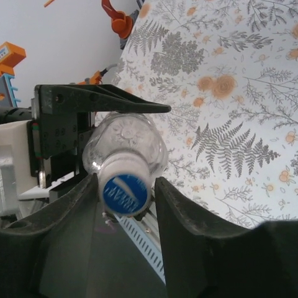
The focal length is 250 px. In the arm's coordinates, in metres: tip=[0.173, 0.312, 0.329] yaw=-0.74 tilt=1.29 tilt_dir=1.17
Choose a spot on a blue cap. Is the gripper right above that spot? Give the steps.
Blue cap: at (124, 192)
Where the gripper would land: (289, 200)
Gap right in the picture: about 0.015 m (measured parallel to the ground, though from here the point appears left of the landing spot)
Gap up in the picture: about -0.009 m (measured parallel to the ground, though from here the point appears above the landing spot)
Picture right, in the arm's axes = (cos(yaw), sin(yaw)) = (cos(-0.74), sin(-0.74)) = (0.738, -0.674)
Picture up, in the arm's axes = (-sin(yaw), cos(yaw)) = (0.674, 0.738)
Move = gap right * picture right + gap up * picture up = 0.015 * (0.738, -0.674) + (-0.009) * (0.674, 0.738) = (0.005, -0.017) m
Goal = tip + move = (0.173, 0.312) + (0.005, -0.017) = (0.178, 0.295) m
Length of the move = sqrt(0.005^2 + (-0.017)^2) = 0.018 m
Lined up (within 0.02 m)? 0.018 < 0.02, so yes
